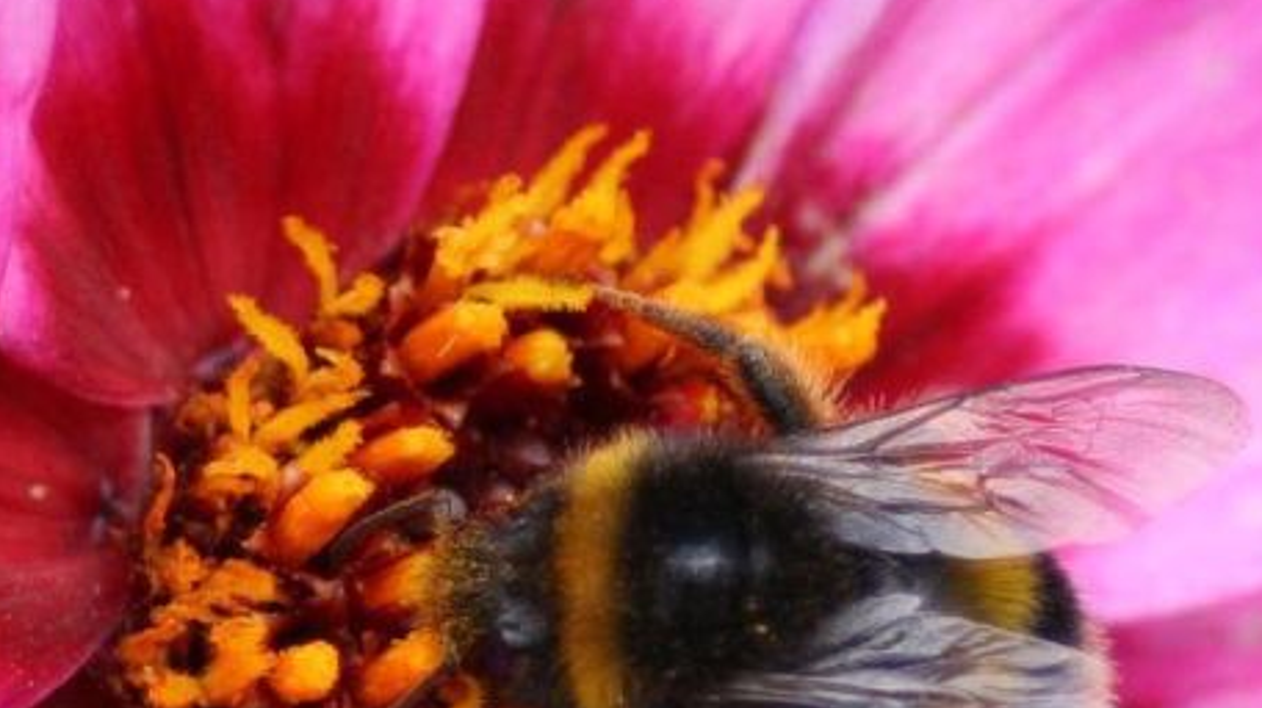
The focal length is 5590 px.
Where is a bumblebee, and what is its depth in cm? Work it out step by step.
Pixel: (834, 631)
Opposite edges: (449, 654), (1244, 438)
Size in pixels = sqrt((1244 - 449)^2 + (654 - 438)^2) = 824 px
Actual size: about 2.0 cm
Distance = focal length * actual size / size in pixels = 5590 * 2.0 / 824 = 13.6 cm
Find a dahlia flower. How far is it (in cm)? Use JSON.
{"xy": [361, 266], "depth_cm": 15.2}
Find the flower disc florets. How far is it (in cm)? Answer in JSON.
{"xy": [355, 573], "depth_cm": 14.4}
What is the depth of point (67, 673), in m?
0.140
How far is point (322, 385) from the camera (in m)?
0.147
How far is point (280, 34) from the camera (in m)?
0.147
